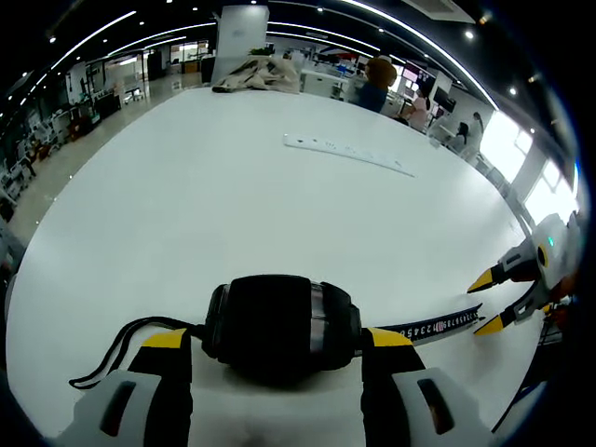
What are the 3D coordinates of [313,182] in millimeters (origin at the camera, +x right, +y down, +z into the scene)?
(40, -77, 270)

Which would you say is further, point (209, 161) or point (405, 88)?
point (405, 88)

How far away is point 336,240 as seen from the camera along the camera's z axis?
21.0 cm

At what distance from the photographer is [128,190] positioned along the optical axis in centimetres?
21.0

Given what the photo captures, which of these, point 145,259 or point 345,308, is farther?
point 145,259

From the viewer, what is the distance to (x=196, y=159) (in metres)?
0.267

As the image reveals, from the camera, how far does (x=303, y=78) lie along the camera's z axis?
226.2cm

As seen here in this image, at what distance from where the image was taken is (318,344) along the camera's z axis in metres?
0.067

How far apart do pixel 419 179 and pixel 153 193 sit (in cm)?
51.4

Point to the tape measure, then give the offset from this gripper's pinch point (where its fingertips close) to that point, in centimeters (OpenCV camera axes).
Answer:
(279, 317), offset (-0.6, -2.8, -4.4)

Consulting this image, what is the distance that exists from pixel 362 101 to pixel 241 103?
2659 millimetres

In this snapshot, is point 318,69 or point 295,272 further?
point 318,69

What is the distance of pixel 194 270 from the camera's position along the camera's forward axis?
164 mm

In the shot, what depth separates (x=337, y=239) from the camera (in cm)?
21.1

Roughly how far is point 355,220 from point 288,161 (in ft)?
0.461

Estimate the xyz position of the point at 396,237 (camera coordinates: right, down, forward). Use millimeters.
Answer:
(146, 0, 231)

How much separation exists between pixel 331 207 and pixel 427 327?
184mm

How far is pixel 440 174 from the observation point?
43.8cm
